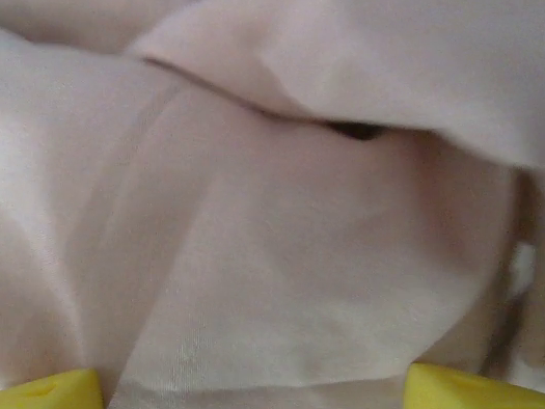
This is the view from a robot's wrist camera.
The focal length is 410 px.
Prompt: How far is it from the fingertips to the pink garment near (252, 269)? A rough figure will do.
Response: 0.03 metres

